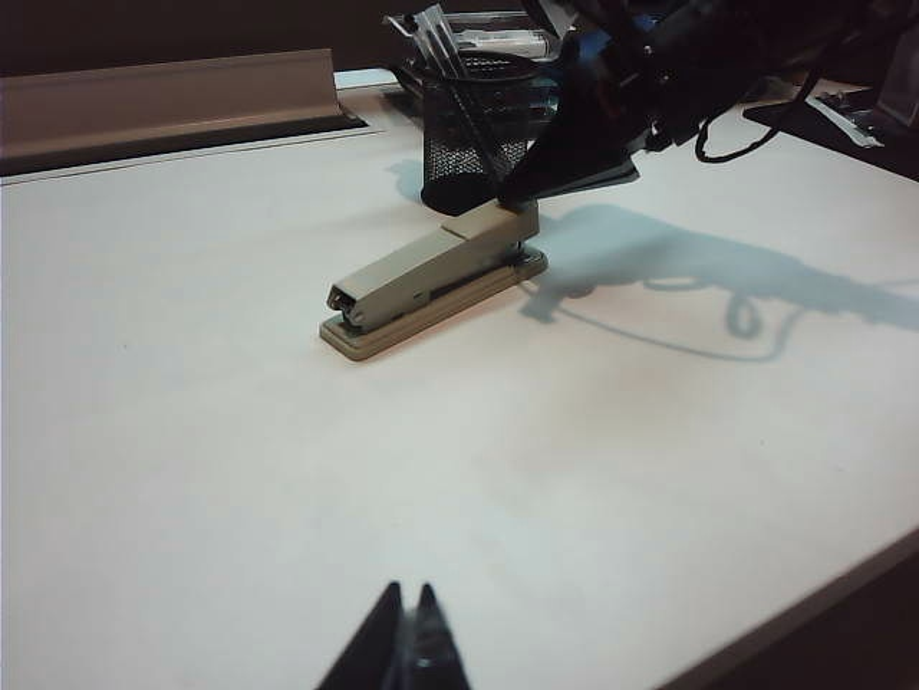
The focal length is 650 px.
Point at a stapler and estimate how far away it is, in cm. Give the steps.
Position in the image: (474, 258)
Opposite edges: (320, 331), (538, 224)
Size in pixels = √((538 − 320)² + (331 − 224)²) = 243 px
Actual size ≈ 15.2 cm
Depth = focal length × actual size ÷ size in pixels = 650 × 15.2 ÷ 243 = 40.7 cm
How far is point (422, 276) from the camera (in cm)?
36.8
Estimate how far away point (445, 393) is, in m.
0.33
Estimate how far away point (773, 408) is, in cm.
32.5
